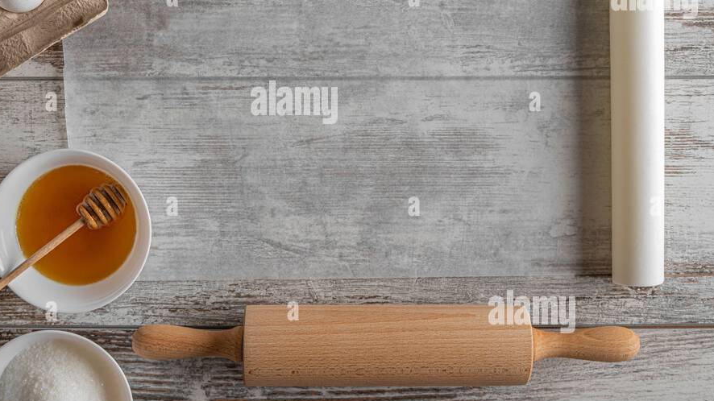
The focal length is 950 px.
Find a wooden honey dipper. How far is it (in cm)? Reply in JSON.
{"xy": [88, 214], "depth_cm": 67.2}
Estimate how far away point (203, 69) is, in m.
0.720
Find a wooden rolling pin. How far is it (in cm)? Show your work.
Pixel: (384, 347)
Endpoints: (133, 343), (636, 347)
Size in the image = sqrt((636 - 133)**2 + (347 - 343)**2) = 503 px
Physical size ~ 36.2 cm
Depth = focal length * physical size / size in the image = 950 * 36.2 / 503 = 68.4 cm
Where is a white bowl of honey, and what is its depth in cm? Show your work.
Pixel: (49, 215)
Endpoints: (14, 169), (120, 295)
Size in the image = sqrt((120 - 14)**2 + (295 - 169)**2) = 165 px
Physical size ~ 11.9 cm
Depth = focal length * physical size / size in the image = 950 * 11.9 / 165 = 68.5 cm
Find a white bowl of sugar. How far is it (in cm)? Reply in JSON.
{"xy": [52, 397], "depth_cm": 66.2}
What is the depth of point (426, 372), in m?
0.682
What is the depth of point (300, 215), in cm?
72.2
